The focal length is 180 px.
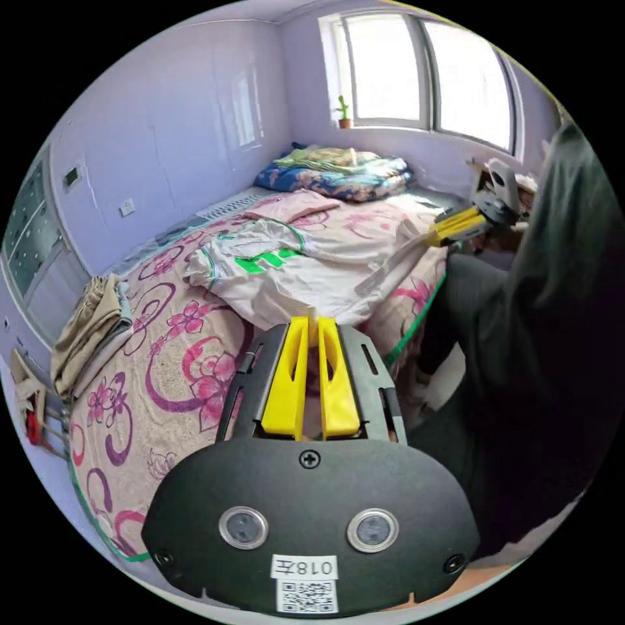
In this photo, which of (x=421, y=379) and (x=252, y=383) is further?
(x=421, y=379)

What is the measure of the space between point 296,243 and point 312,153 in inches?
50.81

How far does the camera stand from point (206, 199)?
1.364m

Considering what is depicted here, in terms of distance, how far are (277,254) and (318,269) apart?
17.7cm

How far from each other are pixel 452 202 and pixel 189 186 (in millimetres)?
2209

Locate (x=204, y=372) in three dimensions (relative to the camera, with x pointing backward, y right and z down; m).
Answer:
(-0.315, -0.218, 0.106)

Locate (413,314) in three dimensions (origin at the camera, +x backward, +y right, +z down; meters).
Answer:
(-0.430, 0.254, -0.011)

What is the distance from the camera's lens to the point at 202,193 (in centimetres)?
129.8

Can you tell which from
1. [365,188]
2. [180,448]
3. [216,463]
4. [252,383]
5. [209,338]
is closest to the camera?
[216,463]

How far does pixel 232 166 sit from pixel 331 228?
5.234ft

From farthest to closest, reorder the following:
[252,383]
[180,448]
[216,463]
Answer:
[180,448] → [252,383] → [216,463]

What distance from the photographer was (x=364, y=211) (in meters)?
0.829

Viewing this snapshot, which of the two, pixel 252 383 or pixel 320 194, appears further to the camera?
pixel 320 194

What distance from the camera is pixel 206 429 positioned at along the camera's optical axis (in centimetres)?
24.4

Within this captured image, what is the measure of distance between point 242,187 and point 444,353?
220.6cm

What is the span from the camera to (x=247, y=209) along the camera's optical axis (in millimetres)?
1083

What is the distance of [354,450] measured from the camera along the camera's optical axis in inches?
1.89

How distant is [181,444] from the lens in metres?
0.218

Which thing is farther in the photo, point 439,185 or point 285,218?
point 439,185

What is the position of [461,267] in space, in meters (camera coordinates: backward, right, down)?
(-0.469, 0.477, -0.168)

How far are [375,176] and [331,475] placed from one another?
1355mm

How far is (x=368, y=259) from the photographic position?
0.500 metres

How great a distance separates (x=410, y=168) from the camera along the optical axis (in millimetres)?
1083
